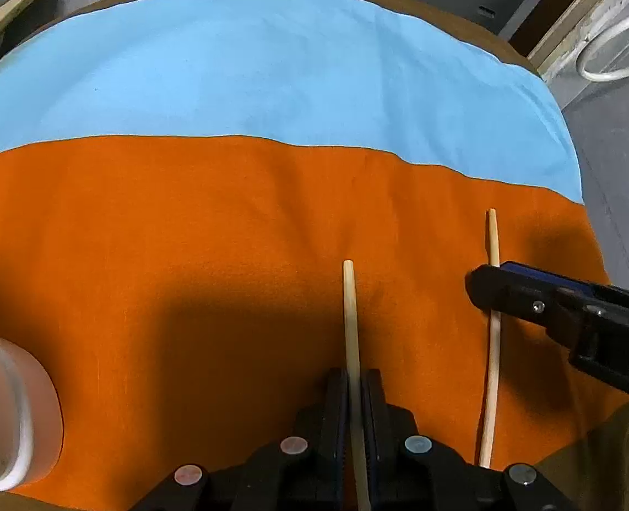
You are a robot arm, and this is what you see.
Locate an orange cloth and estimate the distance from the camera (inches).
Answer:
(136, 268), 4.4 inches
